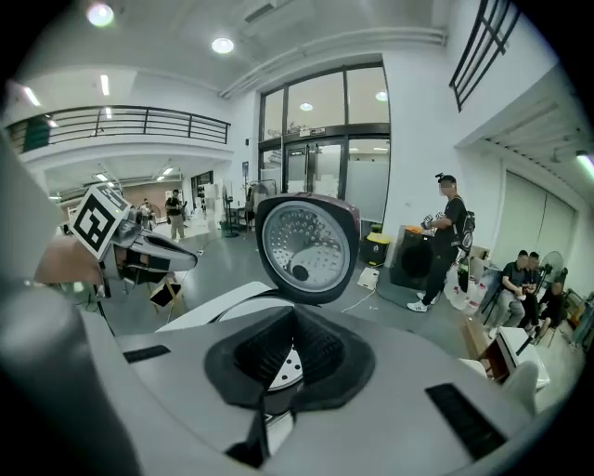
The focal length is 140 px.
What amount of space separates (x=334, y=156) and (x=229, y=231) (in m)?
3.519

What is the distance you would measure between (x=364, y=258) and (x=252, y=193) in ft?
10.177

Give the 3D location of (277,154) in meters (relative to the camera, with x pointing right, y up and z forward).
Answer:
(-0.480, 2.231, 3.568)

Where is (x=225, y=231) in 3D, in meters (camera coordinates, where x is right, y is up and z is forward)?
(-2.093, 0.098, 3.987)

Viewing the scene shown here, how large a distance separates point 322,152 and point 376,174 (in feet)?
4.248

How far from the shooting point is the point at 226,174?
172.06 inches

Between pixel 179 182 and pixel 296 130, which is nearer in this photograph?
pixel 296 130

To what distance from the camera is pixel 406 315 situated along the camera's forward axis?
1251 mm

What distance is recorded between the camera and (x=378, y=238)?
2.303m

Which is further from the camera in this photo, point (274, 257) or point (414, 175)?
point (414, 175)

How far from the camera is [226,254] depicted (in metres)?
2.725

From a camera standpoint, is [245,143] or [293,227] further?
[245,143]

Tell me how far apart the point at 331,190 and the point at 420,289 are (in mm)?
2578

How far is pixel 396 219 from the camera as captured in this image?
7.515 ft

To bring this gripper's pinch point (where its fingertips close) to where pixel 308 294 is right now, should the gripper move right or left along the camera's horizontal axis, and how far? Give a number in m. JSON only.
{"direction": "right", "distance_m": 0.044}

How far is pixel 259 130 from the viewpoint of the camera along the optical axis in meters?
3.594

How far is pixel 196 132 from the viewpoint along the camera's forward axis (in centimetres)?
290.8

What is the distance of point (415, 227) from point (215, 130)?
5.517m

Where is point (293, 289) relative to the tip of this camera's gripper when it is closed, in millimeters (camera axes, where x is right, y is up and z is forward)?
(5, -98, 268)

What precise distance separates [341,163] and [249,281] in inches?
115.03

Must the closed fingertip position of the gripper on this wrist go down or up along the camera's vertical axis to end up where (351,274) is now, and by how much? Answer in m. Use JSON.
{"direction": "down", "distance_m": 0.028}

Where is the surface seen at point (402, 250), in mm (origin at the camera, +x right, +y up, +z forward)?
(1557, -221, 1725)

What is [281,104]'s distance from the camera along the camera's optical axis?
121.21 inches

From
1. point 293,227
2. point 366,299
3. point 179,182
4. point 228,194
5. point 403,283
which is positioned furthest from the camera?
point 179,182

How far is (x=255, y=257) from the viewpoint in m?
2.670

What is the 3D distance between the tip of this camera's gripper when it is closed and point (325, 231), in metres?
0.199

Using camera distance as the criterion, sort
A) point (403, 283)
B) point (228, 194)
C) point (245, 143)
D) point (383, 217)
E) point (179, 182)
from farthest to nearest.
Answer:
point (179, 182)
point (228, 194)
point (245, 143)
point (383, 217)
point (403, 283)
